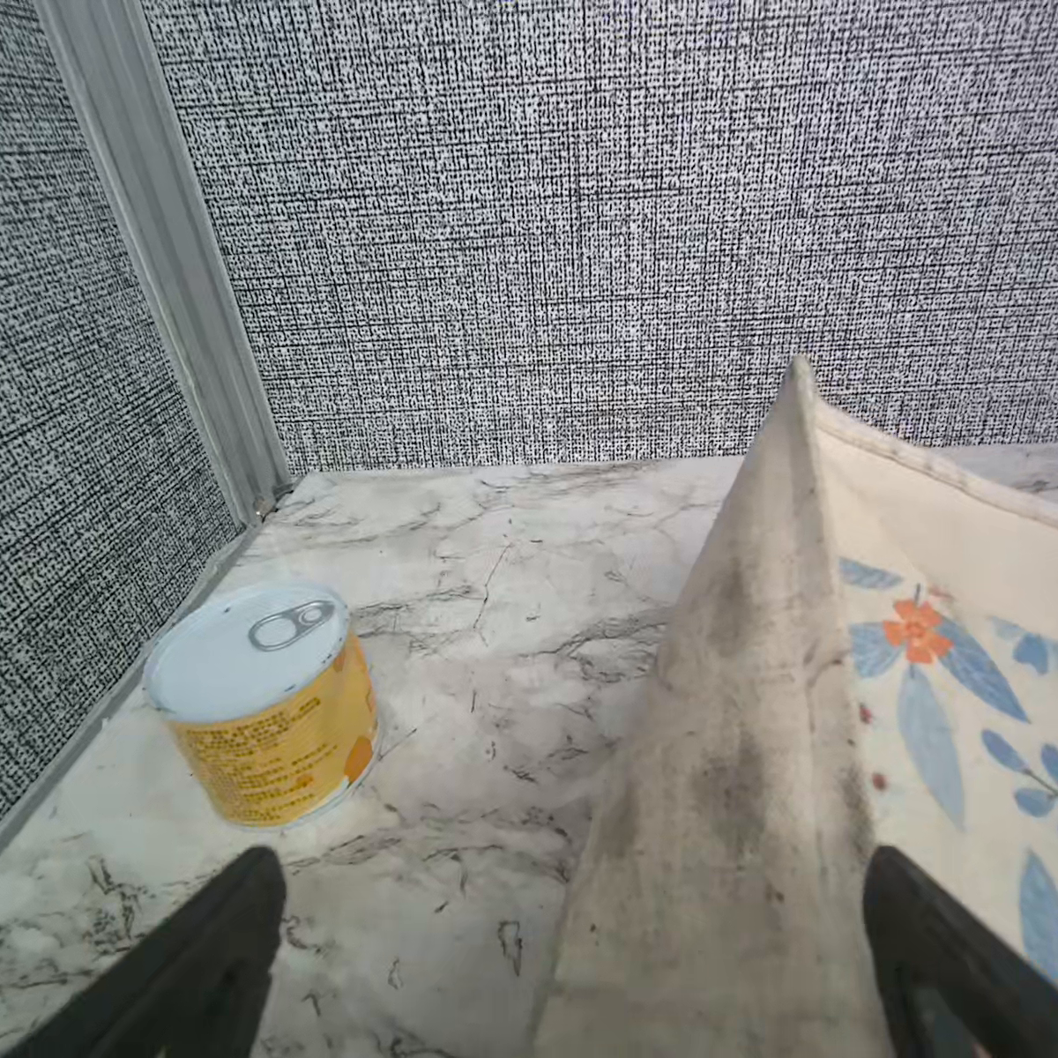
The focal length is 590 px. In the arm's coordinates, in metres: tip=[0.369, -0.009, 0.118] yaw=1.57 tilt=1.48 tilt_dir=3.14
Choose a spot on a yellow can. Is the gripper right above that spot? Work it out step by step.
Yellow can: pixel (265, 706)
Where the gripper would land: (570, 996)
Gap right in the picture ≈ -0.102 m
Gap up in the picture ≈ 0.090 m
Picture right, in the arm's axes = (cos(yaw), sin(yaw)) = (cos(1.57), sin(1.57)) = (0.001, 1.000)
Picture up, in the arm's axes = (-sin(yaw), cos(yaw)) = (-1.000, 0.001)
Move = gap right × picture right + gap up × picture up = -0.102 × (0.001, 1.000) + 0.090 × (-1.000, 0.001) = (-0.090, -0.102) m
New position = tip + move = (0.369, -0.009) + (-0.090, -0.102) = (0.279, -0.111) m
Length of the move = √((-0.090)² + (-0.102)²) = 0.136 m
Lined up (within 0.02 m)? 0.136 ≥ 0.02, so no
